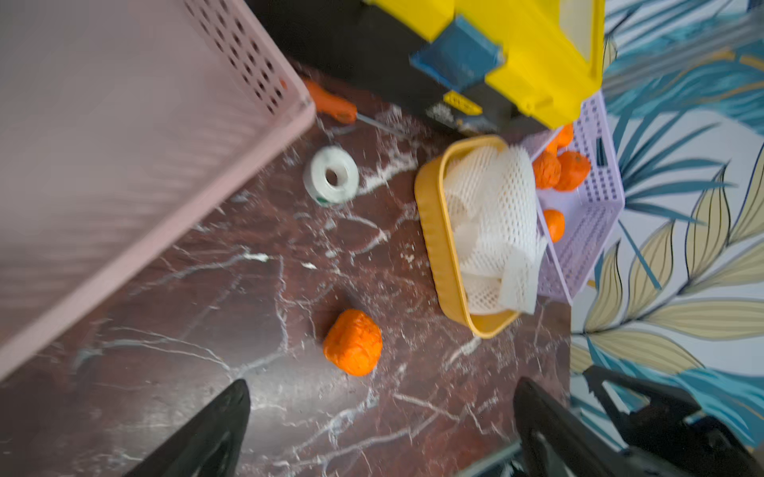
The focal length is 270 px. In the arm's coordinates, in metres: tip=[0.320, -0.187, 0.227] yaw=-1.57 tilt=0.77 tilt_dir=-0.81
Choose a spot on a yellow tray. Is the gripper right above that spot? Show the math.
Yellow tray: pixel (486, 325)
Spot straight below the gripper: (260, 299)
Error right in the image ≈ 0.279 m
Error up in the image ≈ -0.055 m
Image right, in the arm's axes = (cos(yaw), sin(yaw)) = (cos(-1.57), sin(-1.57)) = (0.001, -1.000)
Image up, in the arm's axes = (-sin(yaw), cos(yaw)) = (1.000, 0.001)
Move = error right × image right + error up × image up = 0.279 × (0.001, -1.000) + (-0.055) × (1.000, 0.001) = (-0.055, -0.279) m
New position = tip + move = (0.320, -0.187) + (-0.055, -0.279) = (0.265, -0.466) m
Distance to move = √((-0.055)² + (-0.279)²) = 0.284 m
Lined up (within 0.02 m)? 0.284 ≥ 0.02, so no
